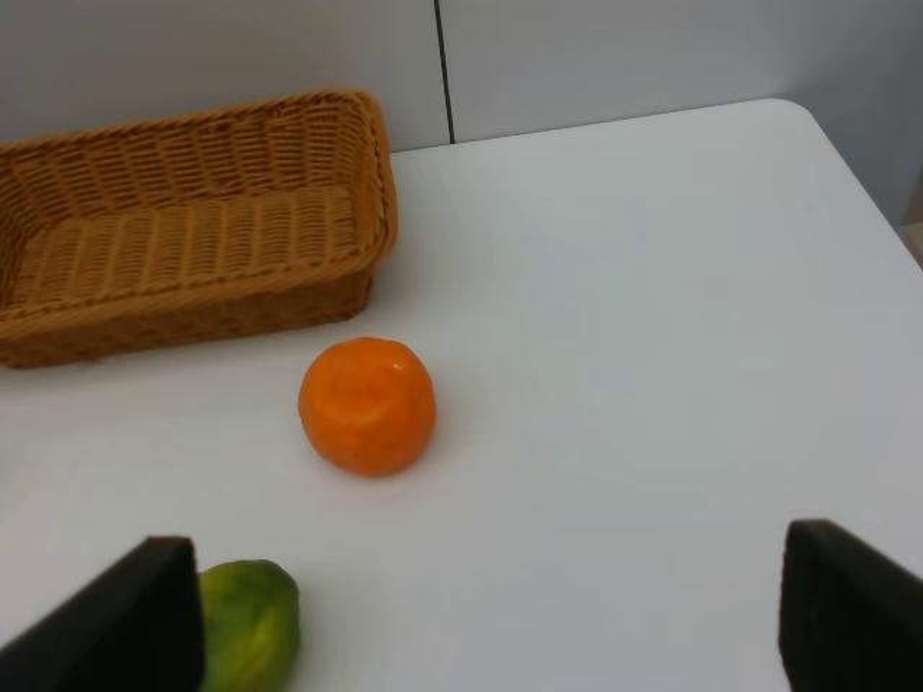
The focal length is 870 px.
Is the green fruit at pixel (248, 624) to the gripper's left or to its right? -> That's left.
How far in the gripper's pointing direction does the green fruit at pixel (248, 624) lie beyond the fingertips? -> Something like 193 millimetres.
